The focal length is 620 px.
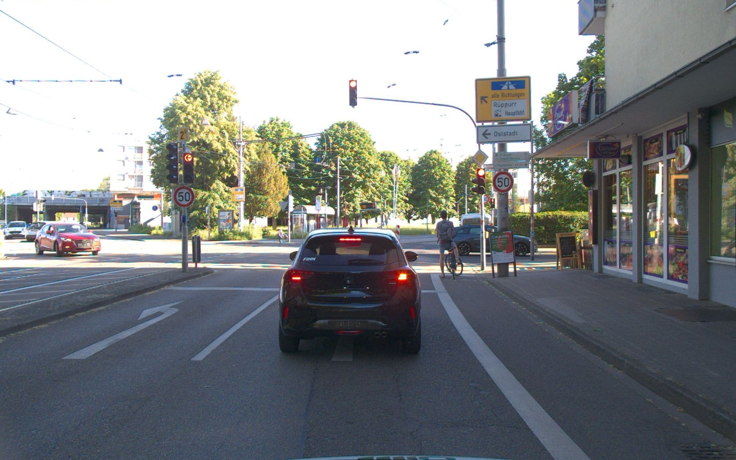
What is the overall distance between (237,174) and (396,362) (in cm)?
5371

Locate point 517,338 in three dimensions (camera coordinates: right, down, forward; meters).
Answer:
(1.93, 1.44, 8.33)

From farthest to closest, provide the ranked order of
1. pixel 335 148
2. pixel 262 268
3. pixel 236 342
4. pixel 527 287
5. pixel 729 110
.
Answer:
pixel 335 148 > pixel 262 268 > pixel 527 287 > pixel 729 110 > pixel 236 342

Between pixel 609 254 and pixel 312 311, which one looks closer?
pixel 312 311

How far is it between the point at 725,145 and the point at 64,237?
26439 mm

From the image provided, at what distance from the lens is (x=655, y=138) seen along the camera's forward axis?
13.1 metres

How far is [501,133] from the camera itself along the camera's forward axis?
17.5 metres

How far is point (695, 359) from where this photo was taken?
6.42 meters

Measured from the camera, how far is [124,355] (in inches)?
278

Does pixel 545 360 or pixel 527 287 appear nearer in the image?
pixel 545 360

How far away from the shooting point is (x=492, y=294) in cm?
1352

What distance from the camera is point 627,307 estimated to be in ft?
32.7

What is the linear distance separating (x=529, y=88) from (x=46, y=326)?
1341 centimetres

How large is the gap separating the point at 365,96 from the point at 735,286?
50.3 feet

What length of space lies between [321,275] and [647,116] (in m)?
7.73

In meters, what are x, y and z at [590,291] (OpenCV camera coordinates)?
(4.28, 1.24, 12.27)

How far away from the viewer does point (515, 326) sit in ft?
30.4

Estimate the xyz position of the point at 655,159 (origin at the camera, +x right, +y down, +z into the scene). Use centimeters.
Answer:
(593, -134, 1304)

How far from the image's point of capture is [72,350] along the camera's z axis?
23.9 feet

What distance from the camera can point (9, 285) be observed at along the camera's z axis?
49.3ft

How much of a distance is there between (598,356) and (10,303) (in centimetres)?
1044

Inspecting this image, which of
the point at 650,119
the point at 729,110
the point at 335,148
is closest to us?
the point at 729,110

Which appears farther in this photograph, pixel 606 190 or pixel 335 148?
pixel 335 148
